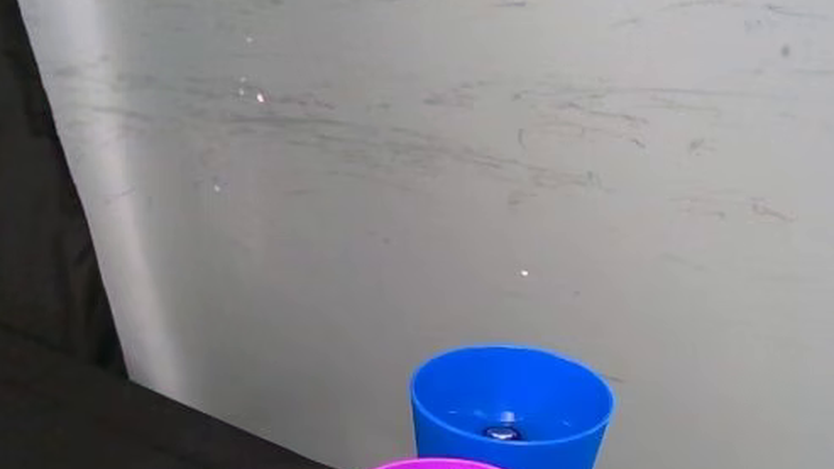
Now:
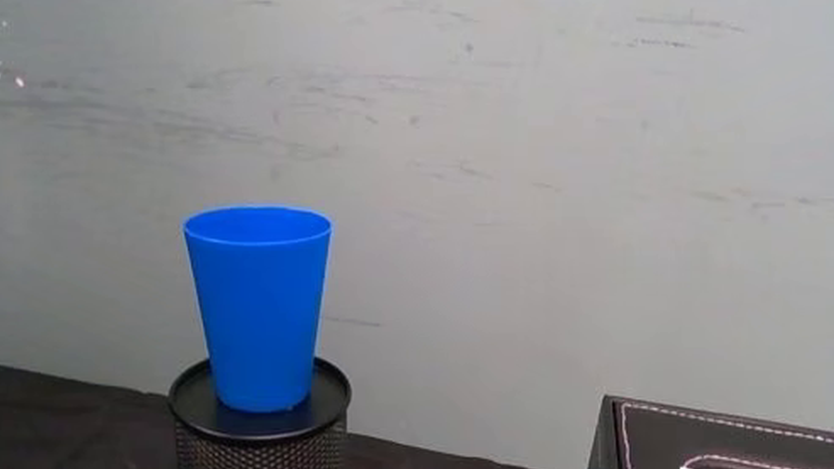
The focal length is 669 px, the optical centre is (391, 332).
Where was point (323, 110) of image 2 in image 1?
[579, 131]
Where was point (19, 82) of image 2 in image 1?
[260, 97]
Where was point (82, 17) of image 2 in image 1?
[320, 30]
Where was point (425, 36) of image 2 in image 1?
[723, 38]
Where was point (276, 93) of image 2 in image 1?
[523, 111]
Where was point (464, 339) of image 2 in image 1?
[733, 412]
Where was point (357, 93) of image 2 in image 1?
[623, 111]
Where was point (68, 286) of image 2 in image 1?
[296, 301]
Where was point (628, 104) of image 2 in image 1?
out of view
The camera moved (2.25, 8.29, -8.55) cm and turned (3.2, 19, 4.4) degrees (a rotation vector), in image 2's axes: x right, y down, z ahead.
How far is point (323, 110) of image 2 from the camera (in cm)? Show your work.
Match in image 1: (579, 131)
Lens distortion: small
With the camera's turn undone = (579, 131) rotated by (-3.2, -19, -4.4) degrees = (338, 172)
Shift in y = 172 − 110 = 62 px
Pixels from centre = 172 − 332 = -160 px
Depth = (focal length × move down − pixels from centre × move ahead) / shift = (669 × 8.29 − (-160) × (-8.55)) / 62 = (5546.01 − 1368) / 62 = 4178.01 / 62 = 67.4 cm
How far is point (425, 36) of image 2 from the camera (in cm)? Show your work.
Match in image 1: (723, 38)
Lens distortion: small
With the camera's turn undone = (723, 38) rotated by (-3.2, -19, -4.4) degrees = (455, 92)
Shift in y = 92 − 36 = 56 px
Pixels from centre = 92 − 332 = -240 px
Depth = (focal length × move down − pixels from centre × move ahead) / shift = (669 × 8.29 − (-240) × (-8.55)) / 56 = (5546.01 − 2052) / 56 = 3494.01 / 56 = 62.4 cm
